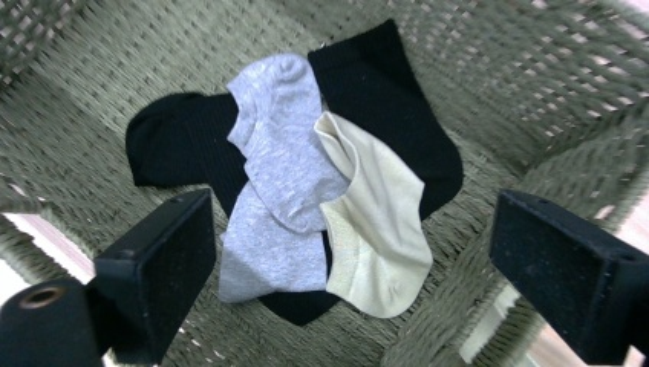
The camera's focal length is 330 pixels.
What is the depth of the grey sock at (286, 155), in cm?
25.0
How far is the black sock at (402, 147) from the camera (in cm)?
25.4
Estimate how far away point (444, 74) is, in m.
0.26
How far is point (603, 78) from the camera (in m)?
0.18
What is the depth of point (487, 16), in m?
0.19
